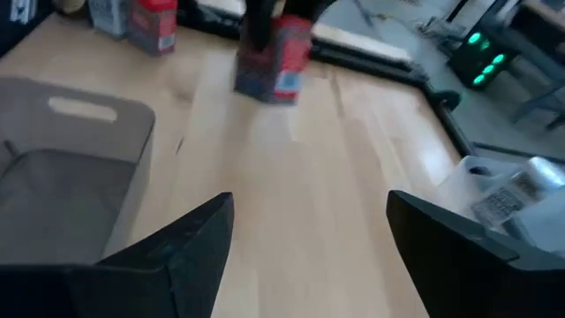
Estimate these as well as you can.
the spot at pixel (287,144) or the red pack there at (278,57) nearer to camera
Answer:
the red pack there at (278,57)
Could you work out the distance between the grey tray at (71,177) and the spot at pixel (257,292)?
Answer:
8.5 inches
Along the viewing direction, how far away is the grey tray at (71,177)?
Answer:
11.2 inches
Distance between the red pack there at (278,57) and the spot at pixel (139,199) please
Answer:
7.4 inches
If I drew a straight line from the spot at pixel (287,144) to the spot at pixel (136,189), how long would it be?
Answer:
8.6 inches
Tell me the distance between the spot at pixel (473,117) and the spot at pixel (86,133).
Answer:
118.7 inches
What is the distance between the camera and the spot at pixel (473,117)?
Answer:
101.3 inches
